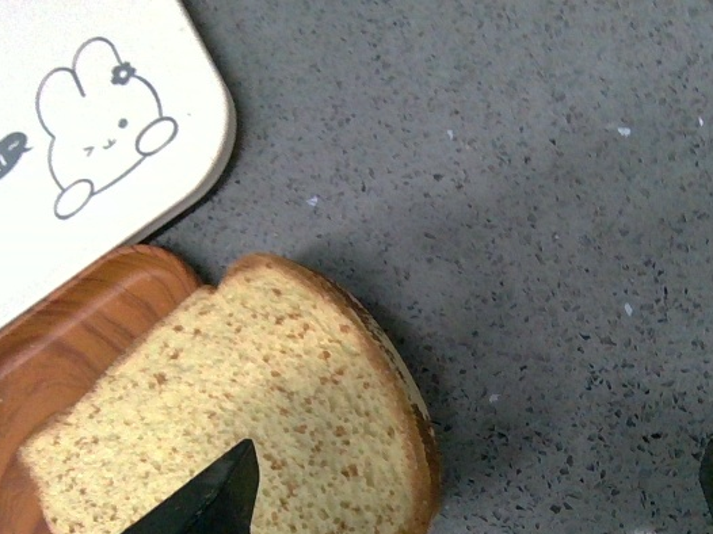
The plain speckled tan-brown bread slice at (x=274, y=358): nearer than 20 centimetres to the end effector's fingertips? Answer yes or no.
yes
